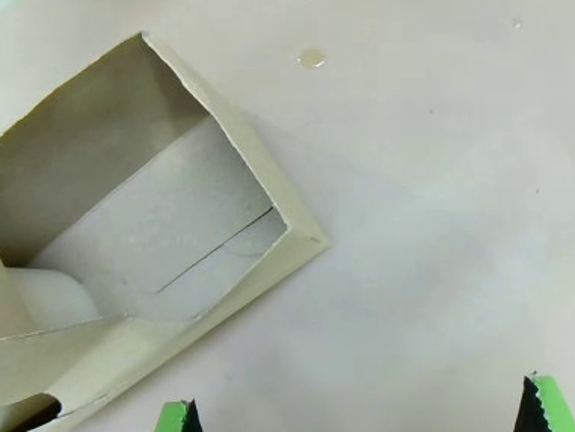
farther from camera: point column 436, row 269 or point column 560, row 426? Point column 436, row 269 is the more distant one.
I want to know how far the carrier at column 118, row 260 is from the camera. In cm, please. The depth is 26.2 centimetres.
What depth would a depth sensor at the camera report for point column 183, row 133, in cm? 26.0 centimetres from the camera.
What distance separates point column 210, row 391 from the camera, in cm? That's 24.3 centimetres.
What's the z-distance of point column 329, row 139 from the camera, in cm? About 24.8 centimetres.
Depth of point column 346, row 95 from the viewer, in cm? 25.0 centimetres or so.
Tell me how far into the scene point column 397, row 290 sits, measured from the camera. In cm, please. The camera is 23.2 centimetres from point column 397, row 290.
